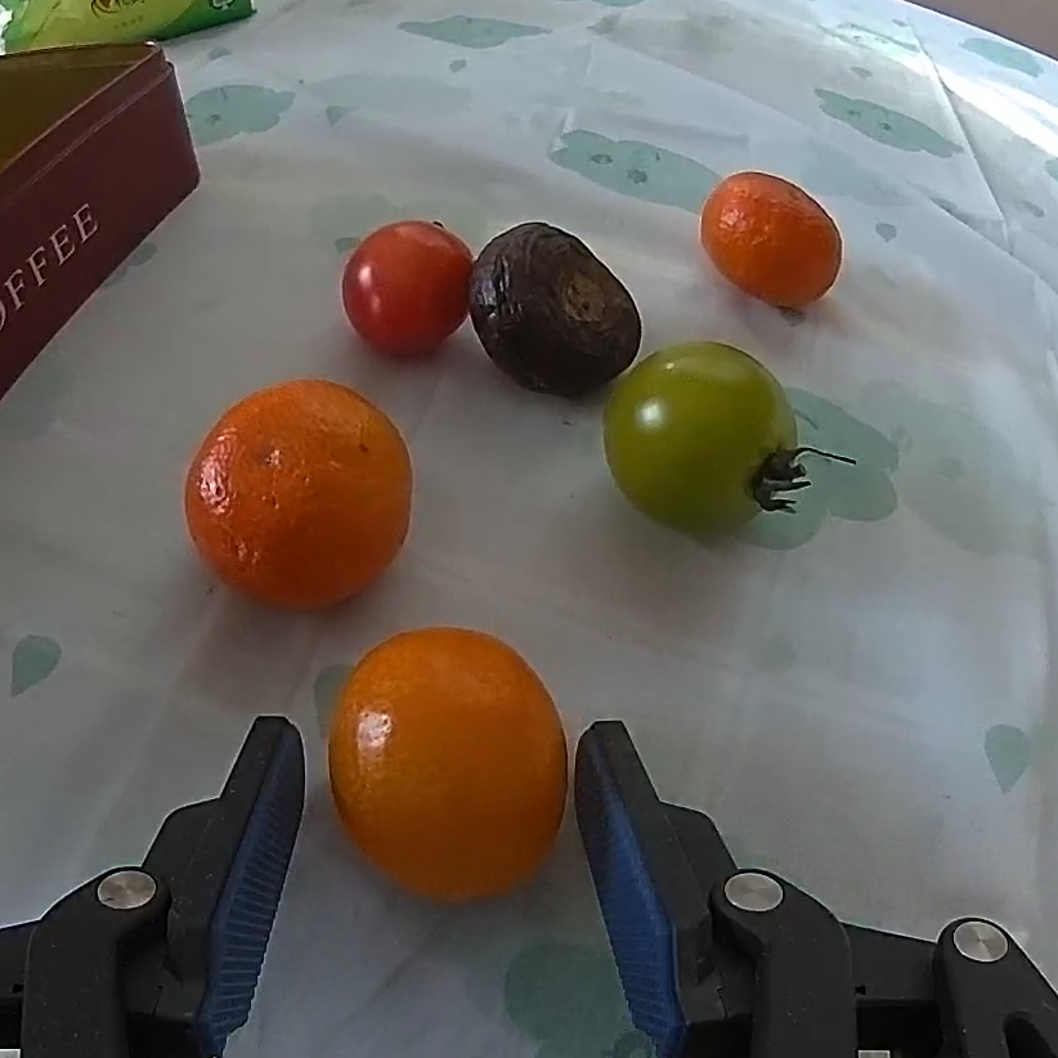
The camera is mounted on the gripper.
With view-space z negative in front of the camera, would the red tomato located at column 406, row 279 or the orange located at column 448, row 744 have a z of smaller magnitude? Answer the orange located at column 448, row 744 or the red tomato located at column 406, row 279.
the orange
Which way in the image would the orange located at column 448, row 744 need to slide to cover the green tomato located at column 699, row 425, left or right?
right
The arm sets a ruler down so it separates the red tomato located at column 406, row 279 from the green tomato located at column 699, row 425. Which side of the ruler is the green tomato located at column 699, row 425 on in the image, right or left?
right
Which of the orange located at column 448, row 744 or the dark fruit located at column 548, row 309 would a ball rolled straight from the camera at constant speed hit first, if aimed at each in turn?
the orange
